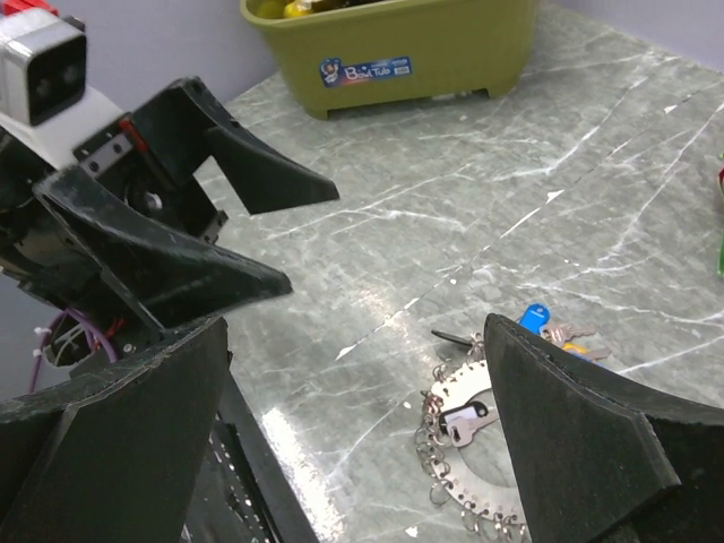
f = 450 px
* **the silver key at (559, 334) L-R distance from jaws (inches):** right 7.4
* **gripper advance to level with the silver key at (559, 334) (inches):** 5.8
